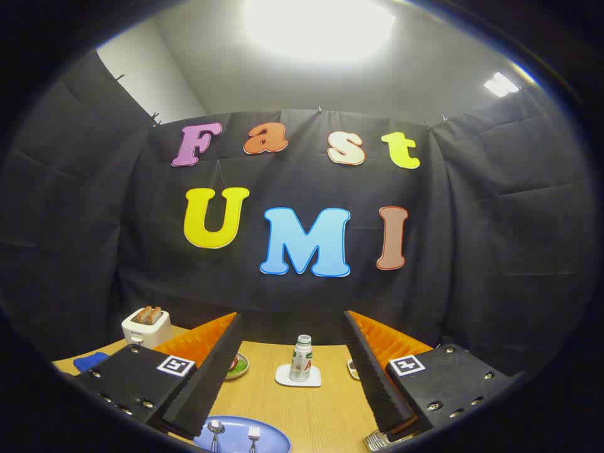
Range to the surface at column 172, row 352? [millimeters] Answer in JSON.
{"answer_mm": 72}
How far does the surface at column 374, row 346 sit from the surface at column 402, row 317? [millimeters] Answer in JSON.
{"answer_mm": 843}
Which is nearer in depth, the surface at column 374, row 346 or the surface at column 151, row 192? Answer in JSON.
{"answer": "surface at column 374, row 346"}
